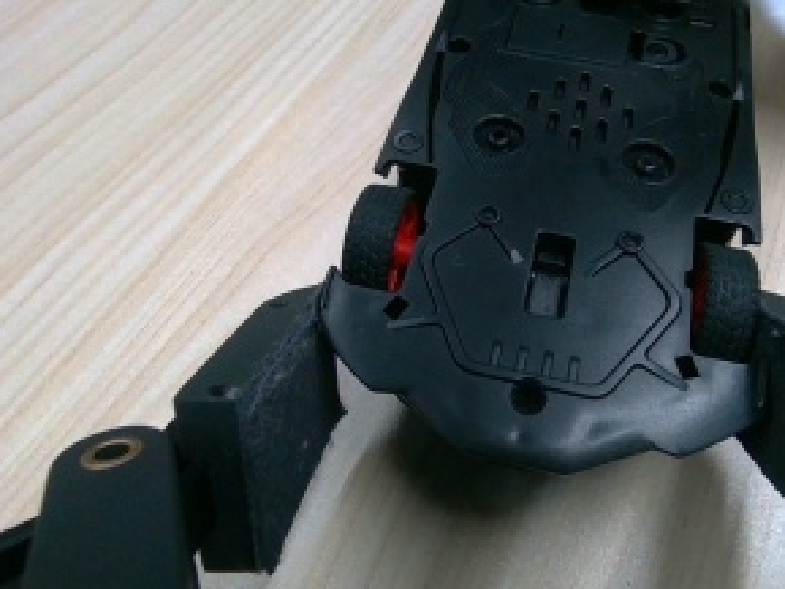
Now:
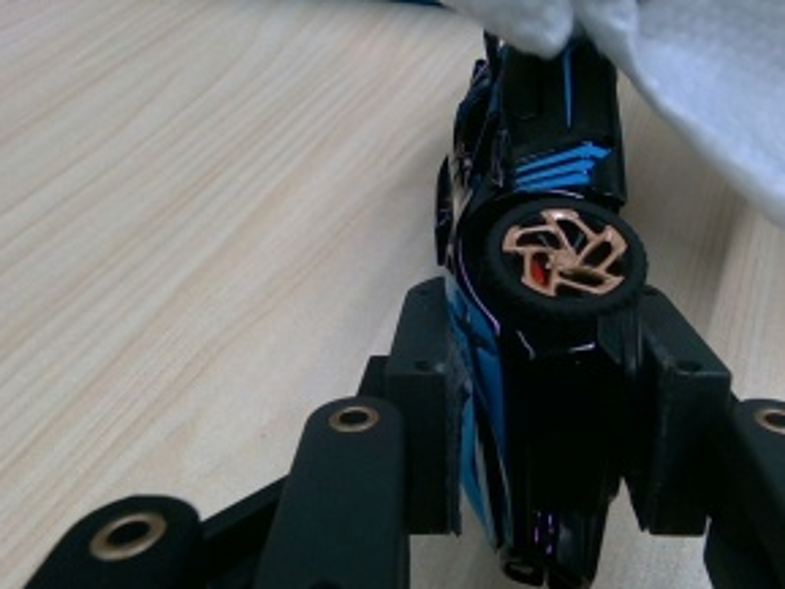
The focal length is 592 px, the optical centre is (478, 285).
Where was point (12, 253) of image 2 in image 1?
[38, 146]
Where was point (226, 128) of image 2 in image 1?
[257, 10]
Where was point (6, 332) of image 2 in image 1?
[42, 229]
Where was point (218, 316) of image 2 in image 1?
[266, 213]
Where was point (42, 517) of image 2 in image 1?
[99, 418]
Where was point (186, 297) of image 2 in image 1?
[229, 192]
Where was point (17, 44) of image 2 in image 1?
out of view
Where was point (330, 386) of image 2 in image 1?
hidden
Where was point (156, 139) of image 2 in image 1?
[181, 22]
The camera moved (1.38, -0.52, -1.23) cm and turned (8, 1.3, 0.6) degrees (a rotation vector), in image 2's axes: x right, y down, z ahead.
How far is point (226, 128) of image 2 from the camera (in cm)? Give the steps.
Match in image 1: (257, 10)
Lens distortion: small
Corrected for the turn = (257, 10) rotated by (-8, -1.3, -0.6) degrees = (251, 105)
Parallax in x = 251 − 226 = 25 px
Pixels from centre = 251 − 478 = -227 px
Depth = (focal length × move right − pixels from centre × move ahead) / parallax = (592 × 1.38 − (-227) × (-1.23)) / 25 = (816.96 − 279.21) / 25 = 537.75 / 25 = 21.5 cm
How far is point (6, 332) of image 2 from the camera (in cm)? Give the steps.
Match in image 1: (42, 229)
Lens distortion: small
Corrected for the turn = (42, 229) rotated by (-8, -1.3, -0.6) degrees = (22, 316)
Parallax in x = 22 − 6 = 16 px
Pixels from centre = 22 − 478 = -456 px
Depth = (focal length × move right − pixels from centre × move ahead) / parallax = (592 × 1.38 − (-456) × (-1.23)) / 16 = (816.96 − 560.88) / 16 = 256.08 / 16 = 16.0 cm
